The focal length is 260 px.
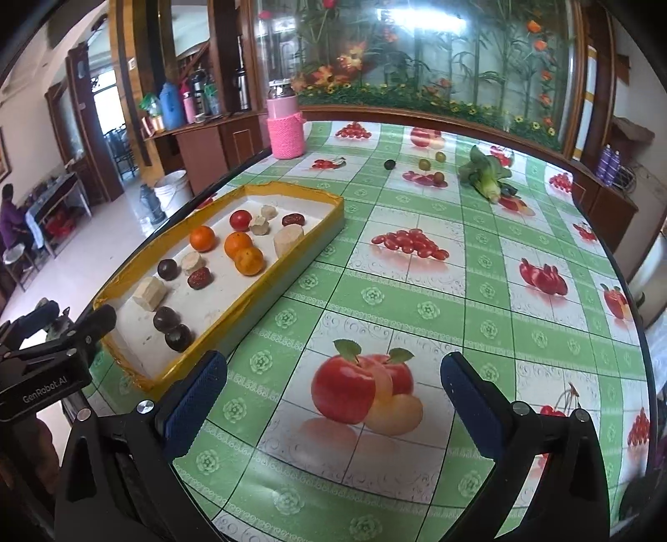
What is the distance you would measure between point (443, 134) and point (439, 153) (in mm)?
79

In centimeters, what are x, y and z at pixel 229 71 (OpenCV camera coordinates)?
(-62.9, -127.1, 109.3)

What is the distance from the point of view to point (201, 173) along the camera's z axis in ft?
4.90

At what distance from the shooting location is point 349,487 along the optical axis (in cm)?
13.3

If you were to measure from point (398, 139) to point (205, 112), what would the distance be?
4.924 ft

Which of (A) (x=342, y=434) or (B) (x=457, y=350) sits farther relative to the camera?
(B) (x=457, y=350)

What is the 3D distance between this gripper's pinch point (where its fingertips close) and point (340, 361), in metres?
0.08

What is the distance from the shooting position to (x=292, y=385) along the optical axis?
19.1cm

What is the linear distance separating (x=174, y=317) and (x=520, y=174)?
28.68 inches

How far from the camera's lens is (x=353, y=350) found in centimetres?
21.0

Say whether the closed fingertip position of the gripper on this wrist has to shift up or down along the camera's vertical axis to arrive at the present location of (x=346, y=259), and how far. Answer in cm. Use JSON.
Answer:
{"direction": "up", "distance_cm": 5.8}

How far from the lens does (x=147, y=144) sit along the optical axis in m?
1.49

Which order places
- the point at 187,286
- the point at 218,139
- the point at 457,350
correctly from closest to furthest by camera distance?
the point at 457,350
the point at 187,286
the point at 218,139

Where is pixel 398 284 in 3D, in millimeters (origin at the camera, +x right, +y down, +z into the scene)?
(70, 6, 261)

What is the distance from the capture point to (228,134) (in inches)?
49.88

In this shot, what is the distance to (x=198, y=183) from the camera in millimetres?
1567

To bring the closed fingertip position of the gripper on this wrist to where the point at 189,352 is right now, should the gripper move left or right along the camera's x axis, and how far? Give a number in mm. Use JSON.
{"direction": "left", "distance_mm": 102}

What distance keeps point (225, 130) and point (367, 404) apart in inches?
62.20

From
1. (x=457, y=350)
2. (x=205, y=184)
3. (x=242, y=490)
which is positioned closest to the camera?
(x=242, y=490)

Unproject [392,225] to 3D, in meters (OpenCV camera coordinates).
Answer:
(0.080, -0.070, 0.330)

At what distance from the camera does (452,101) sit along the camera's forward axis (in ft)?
3.15

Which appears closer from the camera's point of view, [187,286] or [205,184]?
[187,286]

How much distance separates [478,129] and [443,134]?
0.71 metres

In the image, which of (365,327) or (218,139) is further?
(218,139)

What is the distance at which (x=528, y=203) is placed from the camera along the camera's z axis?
39.1 centimetres

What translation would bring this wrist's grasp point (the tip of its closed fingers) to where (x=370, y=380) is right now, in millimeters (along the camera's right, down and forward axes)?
(30, 44, 62)

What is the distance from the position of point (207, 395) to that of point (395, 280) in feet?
0.72
